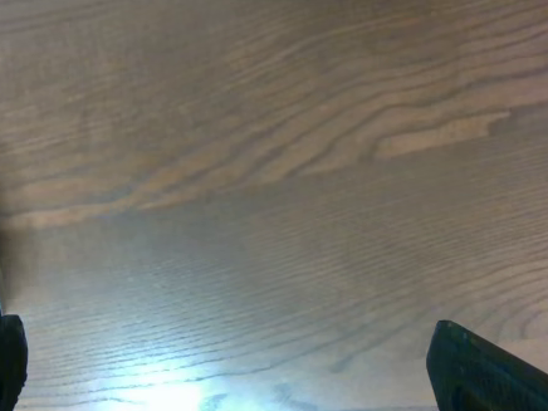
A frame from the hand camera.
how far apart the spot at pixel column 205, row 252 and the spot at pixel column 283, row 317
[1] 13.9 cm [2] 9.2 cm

[2] 9.2 cm

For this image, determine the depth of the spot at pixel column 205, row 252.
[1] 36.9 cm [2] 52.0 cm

[1] 36.9 cm

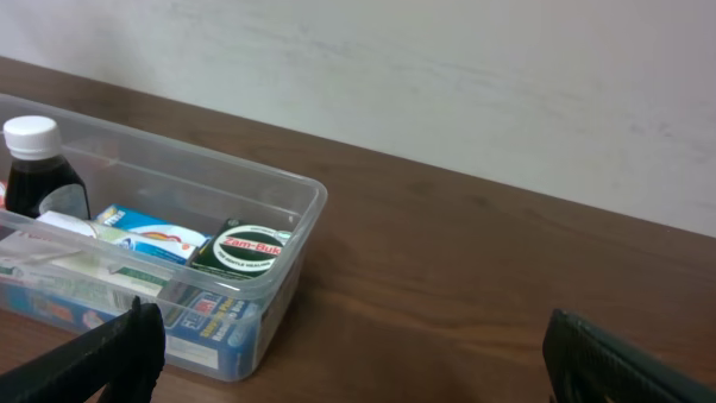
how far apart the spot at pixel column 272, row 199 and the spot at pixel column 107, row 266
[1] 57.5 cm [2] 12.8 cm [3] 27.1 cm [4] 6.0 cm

[2] 12.8 cm

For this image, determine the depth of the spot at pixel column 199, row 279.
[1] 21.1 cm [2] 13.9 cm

[1] 21.1 cm

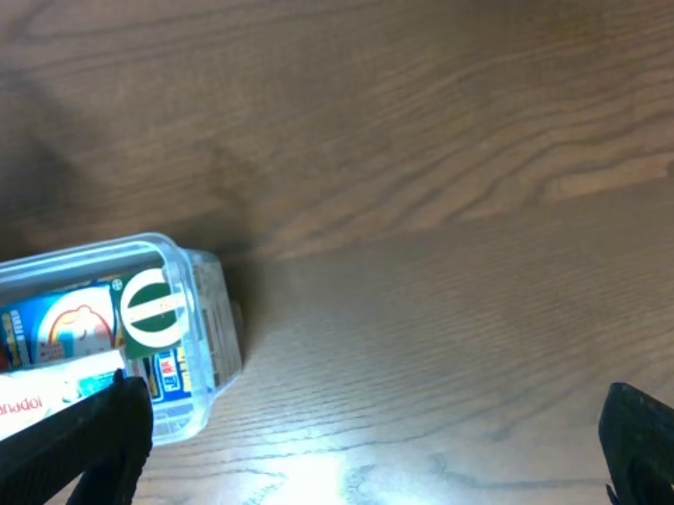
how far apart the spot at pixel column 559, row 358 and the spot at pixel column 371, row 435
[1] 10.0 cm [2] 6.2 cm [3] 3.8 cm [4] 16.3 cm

[4] 16.3 cm

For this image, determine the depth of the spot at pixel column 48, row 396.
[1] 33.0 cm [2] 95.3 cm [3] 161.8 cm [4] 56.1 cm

[1] 33.0 cm

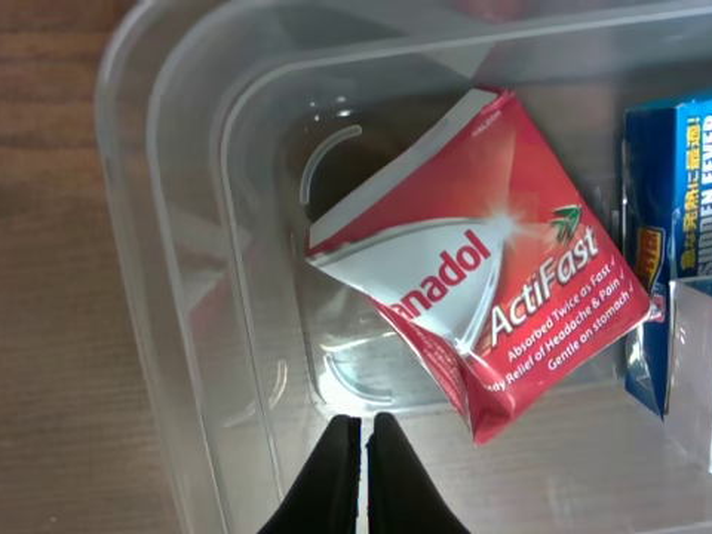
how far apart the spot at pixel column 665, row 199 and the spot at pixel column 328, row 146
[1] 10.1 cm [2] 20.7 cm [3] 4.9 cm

[1] 10.1 cm

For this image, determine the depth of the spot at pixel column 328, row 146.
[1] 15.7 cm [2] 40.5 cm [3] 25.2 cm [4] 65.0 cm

[1] 15.7 cm

